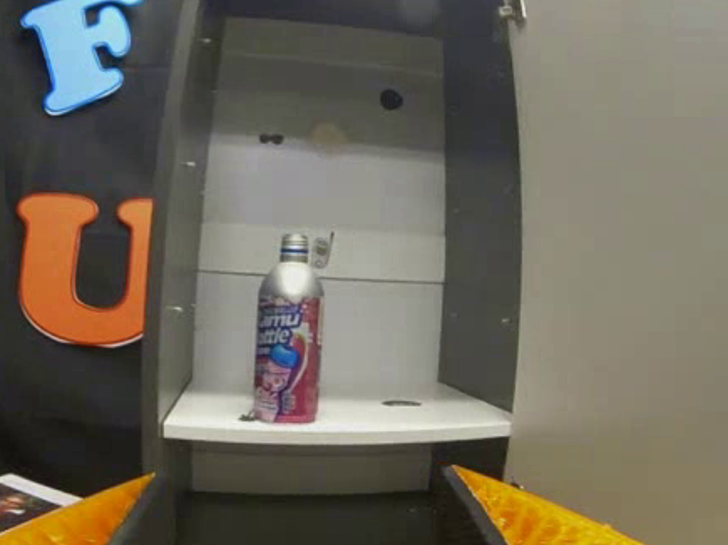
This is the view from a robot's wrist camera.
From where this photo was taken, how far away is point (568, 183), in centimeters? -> Point (568, 183) sits about 42.6 centimeters away.
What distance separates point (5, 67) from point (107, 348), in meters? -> Best guess: 0.663 meters.
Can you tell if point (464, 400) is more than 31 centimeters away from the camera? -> Yes
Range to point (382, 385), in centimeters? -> Close to 71.7 centimeters.
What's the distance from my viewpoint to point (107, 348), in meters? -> Point (107, 348) sits about 0.779 meters away.
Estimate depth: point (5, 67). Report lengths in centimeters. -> Looks like 80.6 centimeters.
